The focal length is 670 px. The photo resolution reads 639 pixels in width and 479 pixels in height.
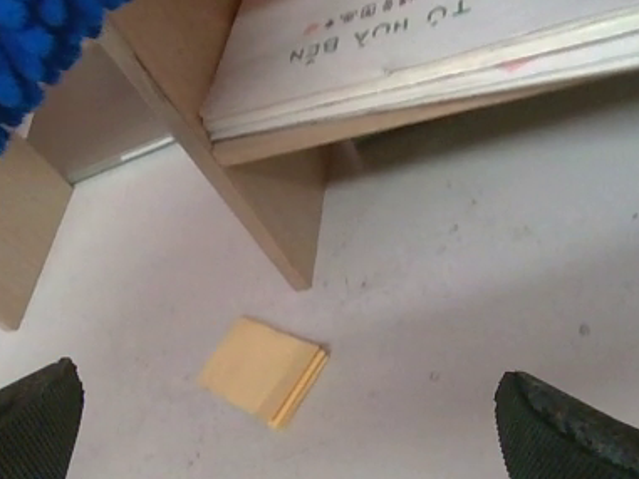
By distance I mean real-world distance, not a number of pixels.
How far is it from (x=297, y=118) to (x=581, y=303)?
169 millimetres

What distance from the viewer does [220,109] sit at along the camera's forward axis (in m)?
0.32

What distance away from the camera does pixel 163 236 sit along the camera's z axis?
502mm

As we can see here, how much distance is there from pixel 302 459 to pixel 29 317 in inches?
11.06

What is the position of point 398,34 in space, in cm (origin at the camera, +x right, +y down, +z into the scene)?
(3.4, -8.7, 29.6)

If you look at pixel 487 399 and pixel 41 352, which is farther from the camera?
pixel 41 352

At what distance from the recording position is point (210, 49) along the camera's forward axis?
34.4cm

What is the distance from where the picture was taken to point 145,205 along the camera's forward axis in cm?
53.6

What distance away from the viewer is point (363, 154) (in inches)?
18.41

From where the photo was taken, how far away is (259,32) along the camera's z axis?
34.5 cm

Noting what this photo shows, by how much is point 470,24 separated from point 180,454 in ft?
0.90

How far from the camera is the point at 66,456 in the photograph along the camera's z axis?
0.14 meters

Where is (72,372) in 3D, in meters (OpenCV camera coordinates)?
(-0.055, 0.029, 0.143)

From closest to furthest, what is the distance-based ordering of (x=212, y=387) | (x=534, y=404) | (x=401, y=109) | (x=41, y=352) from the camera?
1. (x=534, y=404)
2. (x=401, y=109)
3. (x=212, y=387)
4. (x=41, y=352)

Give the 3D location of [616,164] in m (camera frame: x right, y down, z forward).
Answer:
(0.165, -0.041, 0.380)

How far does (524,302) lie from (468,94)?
126mm

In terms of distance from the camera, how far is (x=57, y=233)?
563 millimetres

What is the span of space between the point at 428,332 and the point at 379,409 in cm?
5.0

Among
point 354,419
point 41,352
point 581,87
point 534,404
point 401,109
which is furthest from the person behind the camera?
point 41,352

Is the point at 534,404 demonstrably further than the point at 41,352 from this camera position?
No

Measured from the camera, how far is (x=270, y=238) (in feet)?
1.23

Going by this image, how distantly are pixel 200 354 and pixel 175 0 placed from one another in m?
0.21

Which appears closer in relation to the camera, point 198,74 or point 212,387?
point 198,74
